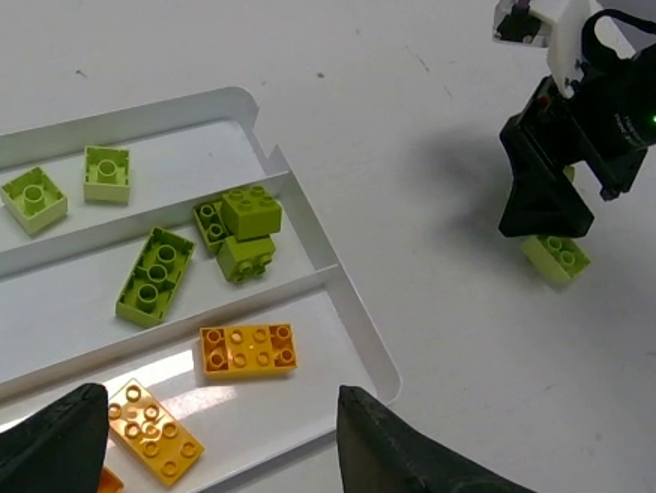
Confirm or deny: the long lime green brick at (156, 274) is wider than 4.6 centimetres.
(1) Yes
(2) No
2

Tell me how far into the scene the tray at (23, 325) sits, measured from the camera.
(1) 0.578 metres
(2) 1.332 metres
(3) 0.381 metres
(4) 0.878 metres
3

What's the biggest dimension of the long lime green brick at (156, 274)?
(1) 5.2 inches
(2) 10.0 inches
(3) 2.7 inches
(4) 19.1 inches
3

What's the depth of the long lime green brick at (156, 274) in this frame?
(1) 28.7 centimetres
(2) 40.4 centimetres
2

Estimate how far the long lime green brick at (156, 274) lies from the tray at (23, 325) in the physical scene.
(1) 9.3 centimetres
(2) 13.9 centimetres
1

